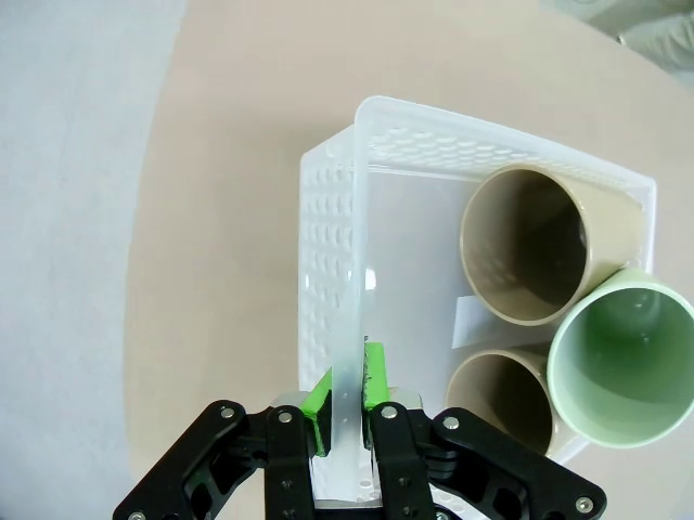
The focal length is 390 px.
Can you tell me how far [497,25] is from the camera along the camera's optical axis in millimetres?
281

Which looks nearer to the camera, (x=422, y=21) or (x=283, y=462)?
(x=283, y=462)

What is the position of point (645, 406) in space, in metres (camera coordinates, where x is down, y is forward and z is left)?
(0.082, 0.169, -0.173)

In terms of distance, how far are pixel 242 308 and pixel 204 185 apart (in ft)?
0.35

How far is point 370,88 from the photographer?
0.957 feet

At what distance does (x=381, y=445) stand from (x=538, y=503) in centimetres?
4.5

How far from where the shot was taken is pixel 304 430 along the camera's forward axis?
4.11 inches

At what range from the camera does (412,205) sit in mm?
225

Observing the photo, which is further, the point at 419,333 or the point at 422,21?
the point at 422,21

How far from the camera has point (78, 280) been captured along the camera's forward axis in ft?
3.90

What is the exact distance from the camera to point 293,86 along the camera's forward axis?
29.1cm

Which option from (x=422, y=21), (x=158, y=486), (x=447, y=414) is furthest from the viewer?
(x=422, y=21)

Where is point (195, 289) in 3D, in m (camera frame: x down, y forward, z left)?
(0.021, 0.316, 0.127)

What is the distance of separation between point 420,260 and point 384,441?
0.487 feet

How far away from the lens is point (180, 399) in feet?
1.09

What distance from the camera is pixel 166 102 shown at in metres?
0.29

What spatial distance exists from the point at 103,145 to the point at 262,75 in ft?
3.77
